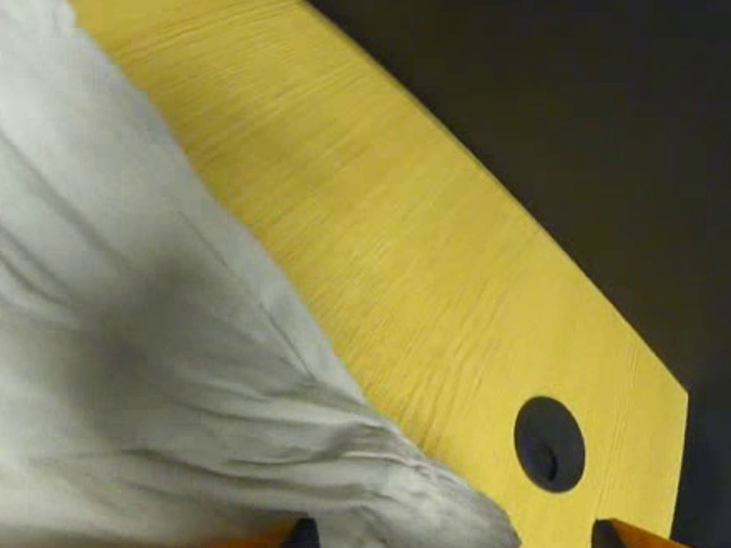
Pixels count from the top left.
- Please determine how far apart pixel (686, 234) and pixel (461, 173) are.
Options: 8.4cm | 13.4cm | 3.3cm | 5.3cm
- 13.4cm
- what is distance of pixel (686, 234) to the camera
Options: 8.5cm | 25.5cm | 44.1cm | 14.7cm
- 25.5cm
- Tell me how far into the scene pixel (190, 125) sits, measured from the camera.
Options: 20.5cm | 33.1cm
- 20.5cm
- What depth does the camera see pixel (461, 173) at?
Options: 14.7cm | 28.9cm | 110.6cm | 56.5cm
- 28.9cm
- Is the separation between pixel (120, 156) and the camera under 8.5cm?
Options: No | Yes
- No
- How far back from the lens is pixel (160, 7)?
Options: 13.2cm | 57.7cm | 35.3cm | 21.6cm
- 21.6cm
